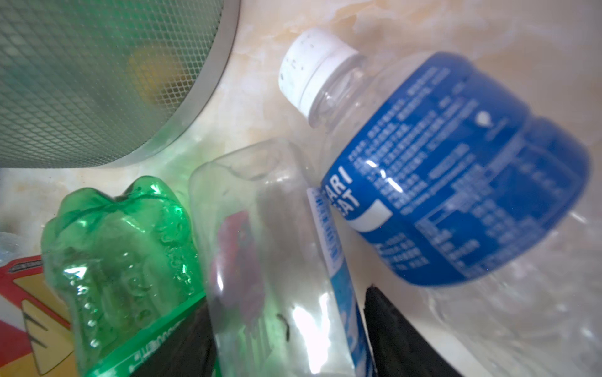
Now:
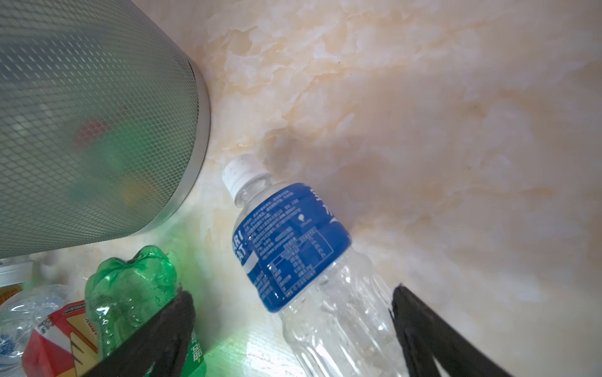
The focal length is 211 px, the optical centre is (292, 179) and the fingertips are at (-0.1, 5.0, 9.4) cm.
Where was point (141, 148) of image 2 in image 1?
out of view
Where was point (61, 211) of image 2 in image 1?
out of view
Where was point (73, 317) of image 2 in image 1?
[25, 278]
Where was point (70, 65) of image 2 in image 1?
out of view
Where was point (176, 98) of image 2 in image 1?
out of view
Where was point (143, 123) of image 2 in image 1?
out of view
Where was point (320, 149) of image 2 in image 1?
[434, 33]
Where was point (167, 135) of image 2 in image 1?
out of view
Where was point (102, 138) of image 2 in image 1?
out of view
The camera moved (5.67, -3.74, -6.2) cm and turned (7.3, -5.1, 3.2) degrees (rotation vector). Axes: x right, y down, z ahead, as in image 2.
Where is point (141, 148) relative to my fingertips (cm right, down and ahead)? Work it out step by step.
Match in image 1: out of view, so can't triangulate
Depth by eye ≈ 15.7 cm
Right of the camera ≈ -11.2 cm
Down from the camera ≈ -2.1 cm
Offset = (right, down, depth) - fingertips = (-11.2, -2.1, 15.7) - (-0.1, 5.0, 9.4) = (-11.1, -7.1, 6.3) cm
Would the fingertips close on that exact spot? no
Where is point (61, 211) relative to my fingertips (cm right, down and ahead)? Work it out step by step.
Match in image 1: out of view, so can't triangulate
Depth by eye ≈ 13.9 cm
Right of the camera = (x - centre x) × depth / focal length = (61 - 292) × 13.9 / 211 = -15.2 cm
Down from the camera = (y - centre y) × depth / focal length = (211 - 179) × 13.9 / 211 = 2.1 cm
Offset = (right, down, depth) - fingertips = (-15.2, 2.1, 13.9) - (-0.1, 5.0, 9.4) = (-15.1, -2.9, 4.5) cm
Would the fingertips close on that exact spot? no
